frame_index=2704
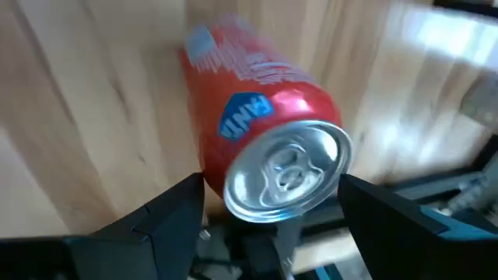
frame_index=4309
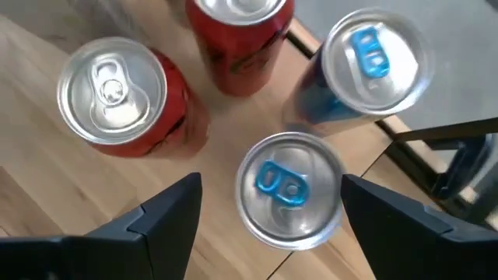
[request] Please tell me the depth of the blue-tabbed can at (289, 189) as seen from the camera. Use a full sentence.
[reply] In camera coordinates, the blue-tabbed can at (289, 189) has a depth of 11.6 centimeters.
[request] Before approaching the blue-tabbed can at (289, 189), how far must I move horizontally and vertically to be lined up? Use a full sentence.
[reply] The sideways and vertical offset from the gripper's axis to the blue-tabbed can at (289, 189) is 0.6 centimeters right and 0.6 centimeters down.
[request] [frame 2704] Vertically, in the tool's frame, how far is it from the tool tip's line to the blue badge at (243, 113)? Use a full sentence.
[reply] The TCP, moving up or down in the tool frame to center on the blue badge at (243, 113), needs to go 3.4 centimeters up.
